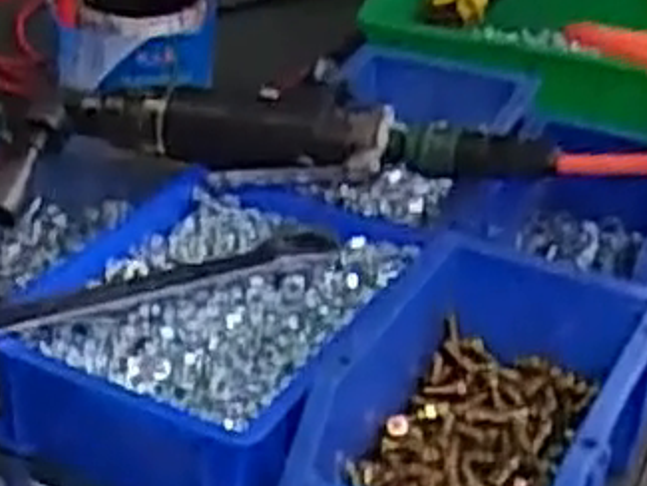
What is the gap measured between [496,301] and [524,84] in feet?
0.64

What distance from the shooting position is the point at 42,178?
727 mm

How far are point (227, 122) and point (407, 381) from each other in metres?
0.17

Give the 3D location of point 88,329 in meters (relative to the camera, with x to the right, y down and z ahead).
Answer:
(-0.107, 0.039, 0.599)

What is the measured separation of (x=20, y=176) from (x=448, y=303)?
23.8 cm

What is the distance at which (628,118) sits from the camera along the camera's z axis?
77.9cm

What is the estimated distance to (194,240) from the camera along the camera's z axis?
2.257 feet

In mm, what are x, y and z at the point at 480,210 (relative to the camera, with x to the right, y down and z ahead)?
(85, -17, 741)

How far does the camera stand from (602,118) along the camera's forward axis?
77.8 centimetres

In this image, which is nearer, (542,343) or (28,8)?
(542,343)

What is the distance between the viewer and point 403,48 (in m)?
0.86

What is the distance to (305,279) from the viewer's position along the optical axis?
650 mm

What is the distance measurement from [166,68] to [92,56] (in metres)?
0.05

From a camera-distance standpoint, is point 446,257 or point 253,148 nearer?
point 446,257

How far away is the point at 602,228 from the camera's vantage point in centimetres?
76.0

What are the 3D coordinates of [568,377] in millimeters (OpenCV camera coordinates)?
(112, 63, 629)

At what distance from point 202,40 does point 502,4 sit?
25.9 centimetres

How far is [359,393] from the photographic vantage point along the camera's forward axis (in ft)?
1.88

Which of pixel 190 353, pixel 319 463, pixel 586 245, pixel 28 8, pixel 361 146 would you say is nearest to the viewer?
pixel 319 463

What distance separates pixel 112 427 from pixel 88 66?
30.0cm

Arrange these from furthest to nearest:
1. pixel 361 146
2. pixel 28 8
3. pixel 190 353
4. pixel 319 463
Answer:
pixel 28 8, pixel 361 146, pixel 190 353, pixel 319 463

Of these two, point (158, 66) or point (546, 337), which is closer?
point (546, 337)

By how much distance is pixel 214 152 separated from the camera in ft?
2.35
